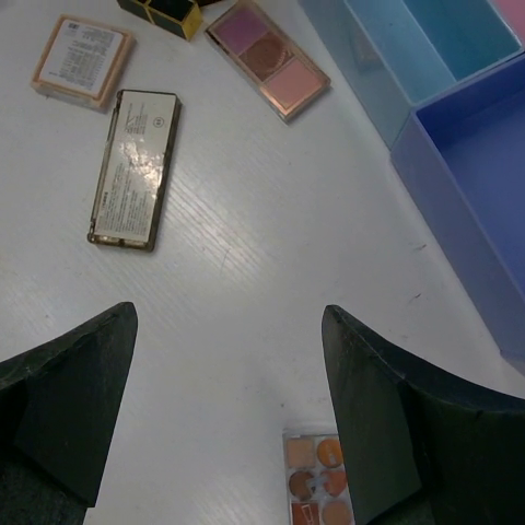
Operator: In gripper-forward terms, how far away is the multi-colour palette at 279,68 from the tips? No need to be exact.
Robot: 25 centimeters.
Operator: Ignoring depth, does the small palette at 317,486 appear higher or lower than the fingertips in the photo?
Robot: Lower.
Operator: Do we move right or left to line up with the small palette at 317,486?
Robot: Right.
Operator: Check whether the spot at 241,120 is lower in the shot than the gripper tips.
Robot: No.
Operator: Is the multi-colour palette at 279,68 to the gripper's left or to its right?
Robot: Right.
